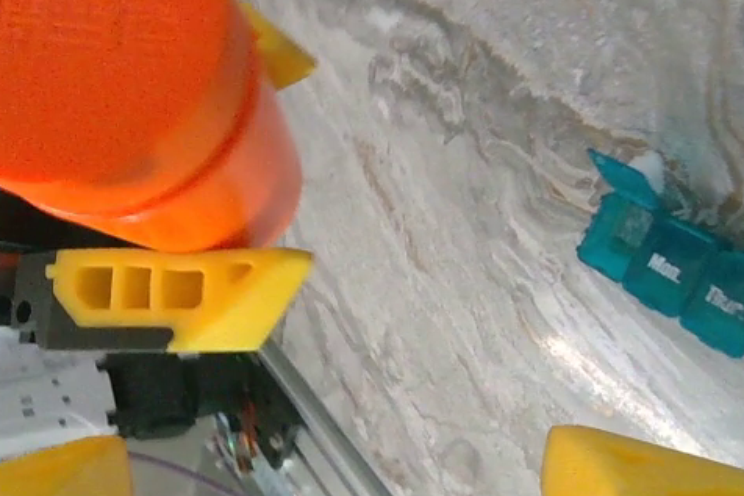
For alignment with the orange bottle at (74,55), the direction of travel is left.
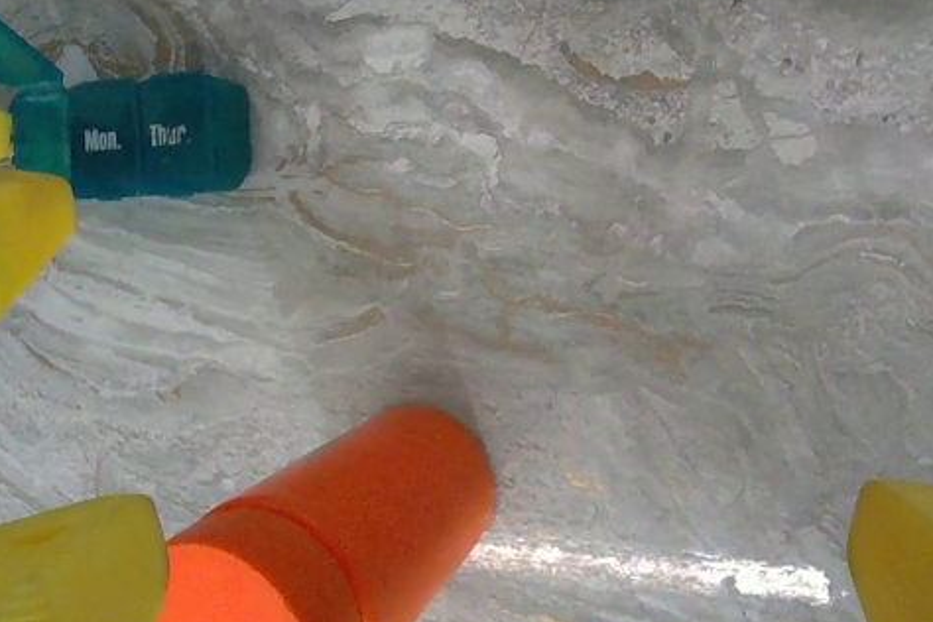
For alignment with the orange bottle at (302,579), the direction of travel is left.
